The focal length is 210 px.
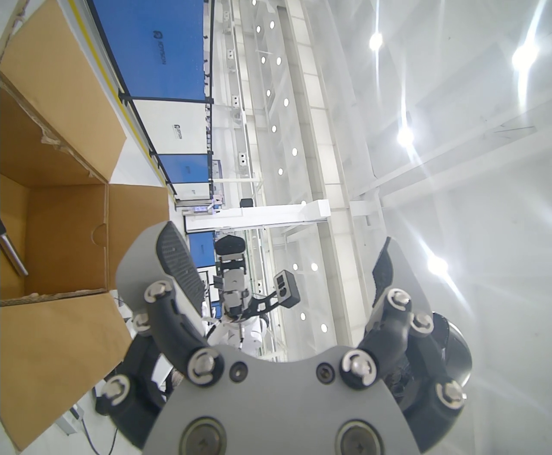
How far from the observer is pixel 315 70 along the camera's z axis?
19.357 ft

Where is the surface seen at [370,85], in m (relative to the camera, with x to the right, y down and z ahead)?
(2.033, -3.282, 4.612)

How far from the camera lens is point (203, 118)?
2964mm

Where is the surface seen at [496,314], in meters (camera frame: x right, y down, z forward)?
(3.420, 1.403, 3.009)

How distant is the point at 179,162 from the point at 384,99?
4.487 meters

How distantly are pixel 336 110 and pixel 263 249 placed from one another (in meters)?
4.999

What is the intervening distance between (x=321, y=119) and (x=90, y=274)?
6.369 meters

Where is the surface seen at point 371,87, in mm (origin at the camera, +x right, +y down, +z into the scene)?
(2056, -3211, 4600)

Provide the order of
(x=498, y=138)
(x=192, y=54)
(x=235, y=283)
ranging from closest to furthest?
(x=235, y=283) < (x=192, y=54) < (x=498, y=138)

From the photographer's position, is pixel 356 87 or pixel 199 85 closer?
pixel 199 85

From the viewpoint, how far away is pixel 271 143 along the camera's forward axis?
7803mm

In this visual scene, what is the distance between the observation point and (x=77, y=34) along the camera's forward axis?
1.476 m

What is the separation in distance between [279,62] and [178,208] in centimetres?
583.8

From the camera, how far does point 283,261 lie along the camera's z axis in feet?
24.654

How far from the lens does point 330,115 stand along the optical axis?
5.761 metres

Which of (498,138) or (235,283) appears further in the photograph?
(498,138)

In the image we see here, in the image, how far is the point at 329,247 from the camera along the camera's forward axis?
5.849m

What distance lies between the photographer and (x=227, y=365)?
59mm

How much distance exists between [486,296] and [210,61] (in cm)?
519.4

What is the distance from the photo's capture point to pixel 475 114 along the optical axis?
307.7 cm

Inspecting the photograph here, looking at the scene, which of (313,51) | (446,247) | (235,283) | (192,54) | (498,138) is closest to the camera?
(235,283)

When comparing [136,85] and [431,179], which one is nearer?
[136,85]

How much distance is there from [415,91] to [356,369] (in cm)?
525.8
